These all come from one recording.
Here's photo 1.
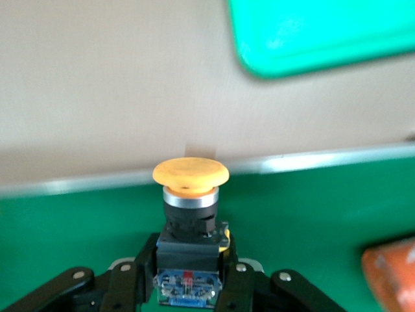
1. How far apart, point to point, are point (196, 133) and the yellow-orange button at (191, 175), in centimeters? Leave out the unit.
11.6
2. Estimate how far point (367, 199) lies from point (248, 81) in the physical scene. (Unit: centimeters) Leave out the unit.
14.0
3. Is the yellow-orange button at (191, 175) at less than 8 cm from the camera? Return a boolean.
false
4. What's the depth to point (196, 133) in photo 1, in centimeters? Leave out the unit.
23.8
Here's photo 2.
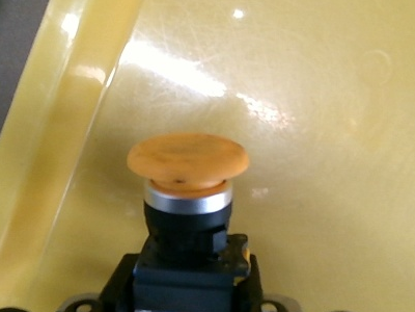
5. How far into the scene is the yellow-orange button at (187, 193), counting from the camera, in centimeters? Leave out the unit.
13.0
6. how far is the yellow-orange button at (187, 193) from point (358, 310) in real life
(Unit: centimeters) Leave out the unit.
11.7
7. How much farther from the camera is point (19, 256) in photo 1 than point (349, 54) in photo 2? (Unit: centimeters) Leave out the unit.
2.9
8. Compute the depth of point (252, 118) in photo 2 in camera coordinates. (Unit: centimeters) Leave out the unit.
17.8
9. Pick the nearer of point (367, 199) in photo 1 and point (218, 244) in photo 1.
point (218, 244) in photo 1
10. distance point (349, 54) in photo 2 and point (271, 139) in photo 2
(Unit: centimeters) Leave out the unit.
5.2
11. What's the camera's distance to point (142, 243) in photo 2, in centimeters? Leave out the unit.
18.3
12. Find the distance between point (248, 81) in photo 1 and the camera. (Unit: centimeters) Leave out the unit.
22.7
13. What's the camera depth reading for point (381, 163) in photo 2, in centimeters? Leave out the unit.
18.3
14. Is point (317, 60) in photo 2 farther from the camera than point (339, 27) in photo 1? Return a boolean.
false
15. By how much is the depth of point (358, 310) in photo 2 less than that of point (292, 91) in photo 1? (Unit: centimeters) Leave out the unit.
3.3
